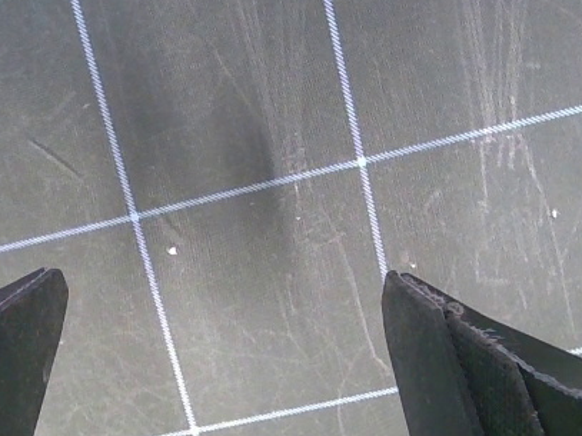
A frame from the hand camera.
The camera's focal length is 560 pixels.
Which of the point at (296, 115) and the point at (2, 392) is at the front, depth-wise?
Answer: the point at (2, 392)
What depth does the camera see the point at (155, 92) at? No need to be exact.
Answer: Estimated at 0.24 m.
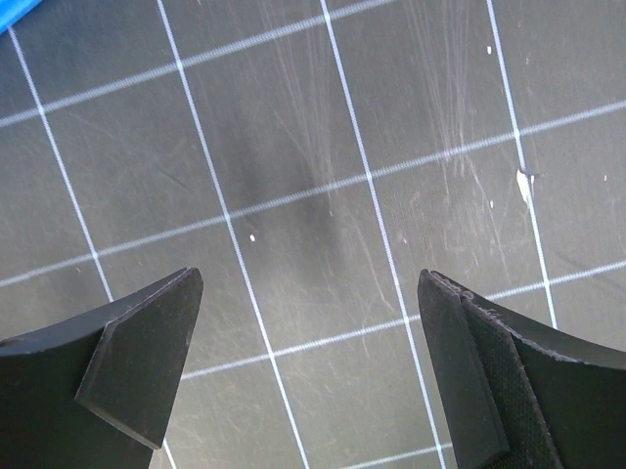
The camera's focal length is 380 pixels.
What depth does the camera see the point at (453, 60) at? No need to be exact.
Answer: Estimated at 0.25 m.
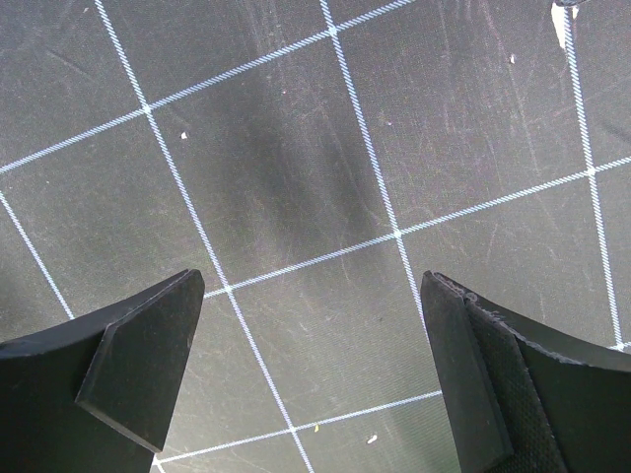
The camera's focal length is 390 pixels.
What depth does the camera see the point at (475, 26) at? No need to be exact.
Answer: Estimated at 0.18 m.
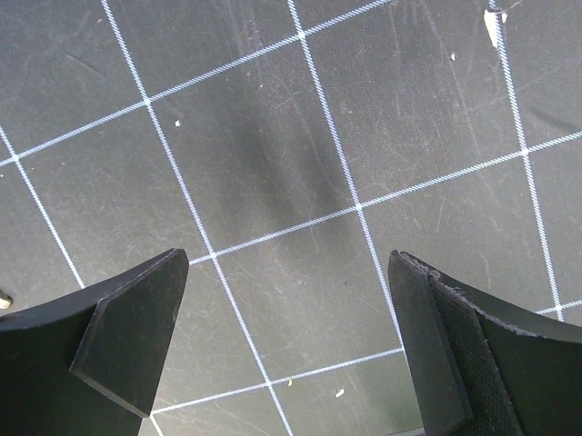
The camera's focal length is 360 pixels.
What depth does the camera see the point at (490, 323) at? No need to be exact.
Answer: Estimated at 0.07 m.
